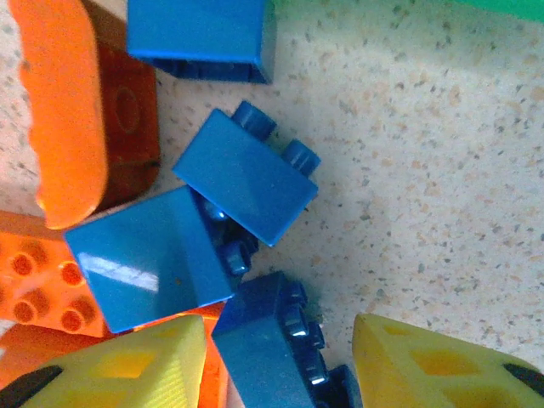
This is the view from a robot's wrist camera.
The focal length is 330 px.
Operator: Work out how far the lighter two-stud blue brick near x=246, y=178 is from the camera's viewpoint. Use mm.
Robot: 80 mm
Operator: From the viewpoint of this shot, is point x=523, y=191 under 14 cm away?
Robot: yes
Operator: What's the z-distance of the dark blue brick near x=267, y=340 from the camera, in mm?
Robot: 88 mm
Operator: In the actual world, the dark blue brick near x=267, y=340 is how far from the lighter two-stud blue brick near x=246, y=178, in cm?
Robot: 4.3 cm
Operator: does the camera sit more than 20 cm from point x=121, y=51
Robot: no
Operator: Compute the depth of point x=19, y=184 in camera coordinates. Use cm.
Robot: 12.1 cm
